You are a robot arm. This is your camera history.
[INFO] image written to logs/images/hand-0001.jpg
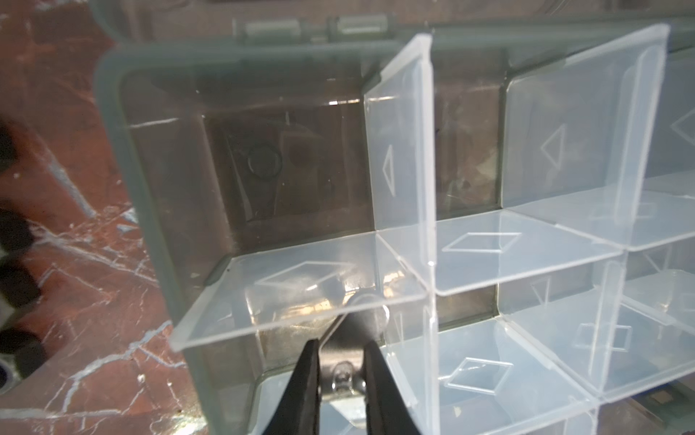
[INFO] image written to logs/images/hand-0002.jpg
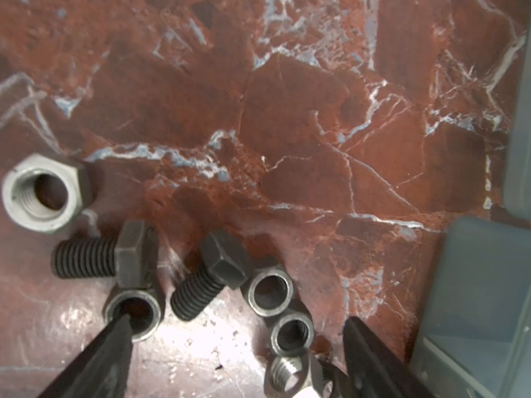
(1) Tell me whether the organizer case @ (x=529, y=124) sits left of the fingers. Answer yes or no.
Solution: no
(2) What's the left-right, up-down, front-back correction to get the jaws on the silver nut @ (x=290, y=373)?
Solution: The move is 2 cm to the right, 4 cm down and 1 cm forward.
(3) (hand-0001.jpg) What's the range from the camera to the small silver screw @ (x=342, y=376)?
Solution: It's roughly 8 cm from the lens.
